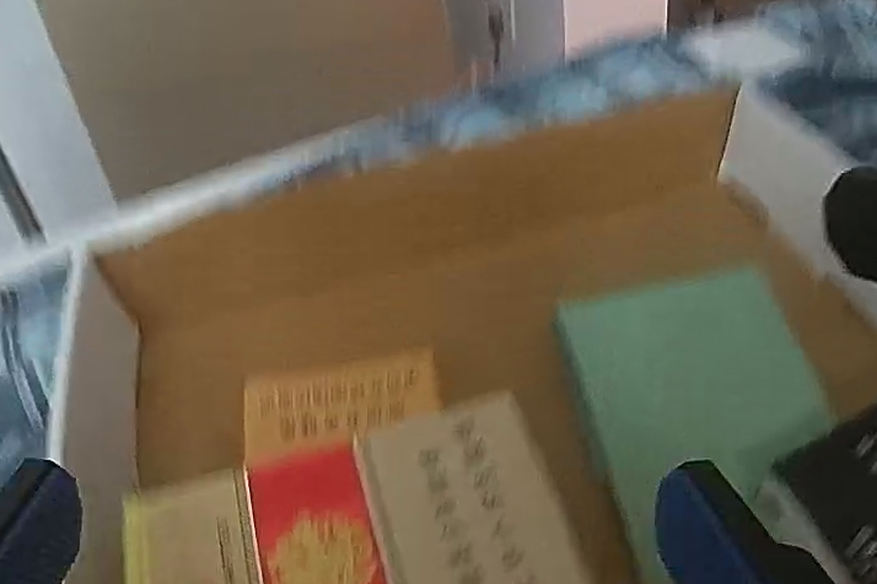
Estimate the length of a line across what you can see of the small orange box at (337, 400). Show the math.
Actual size ≈ 5.2 cm
Endpoints: (243, 424), (437, 375)
Size in the image = √((437 − 243)² + (424 − 375)²) = 200 px
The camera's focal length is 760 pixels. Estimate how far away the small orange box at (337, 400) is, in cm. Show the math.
Depth = focal length × actual size / size in the image = 760 × 5.2 / 200 = 19.8 cm
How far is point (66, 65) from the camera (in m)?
0.888
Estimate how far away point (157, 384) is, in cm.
23.7
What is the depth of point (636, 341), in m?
0.209
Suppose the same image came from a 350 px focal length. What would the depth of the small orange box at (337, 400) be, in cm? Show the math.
Depth = focal length × actual size / size in the image = 350 × 5.2 / 200 = 9.1 cm
